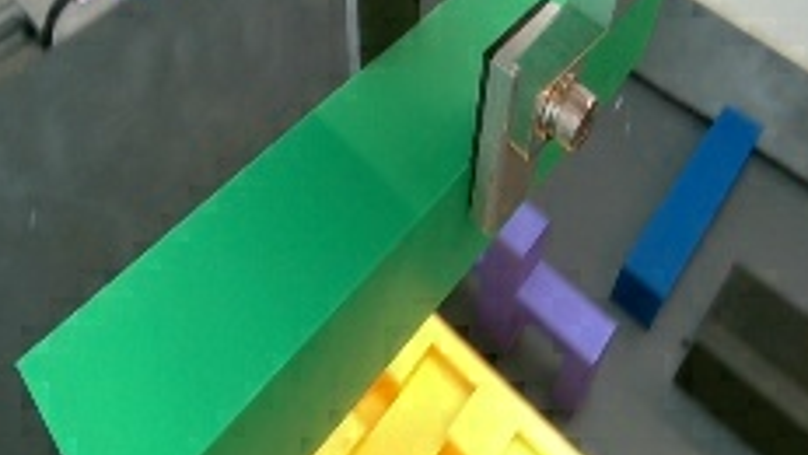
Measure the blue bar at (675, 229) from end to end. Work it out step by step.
True size ~ 19.3 cm
Edges: (627, 311), (741, 118)
Size in pixels = sqrt((741 - 627)**2 + (311 - 118)**2) = 224 px
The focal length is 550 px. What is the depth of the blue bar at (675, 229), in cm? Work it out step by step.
Depth = focal length * true size / size in pixels = 550 * 19.3 / 224 = 47.4 cm
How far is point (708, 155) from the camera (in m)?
0.49
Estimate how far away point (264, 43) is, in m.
0.46
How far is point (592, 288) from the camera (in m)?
0.47
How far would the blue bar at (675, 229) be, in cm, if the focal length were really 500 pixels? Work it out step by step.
Depth = focal length * true size / size in pixels = 500 * 19.3 / 224 = 43.1 cm
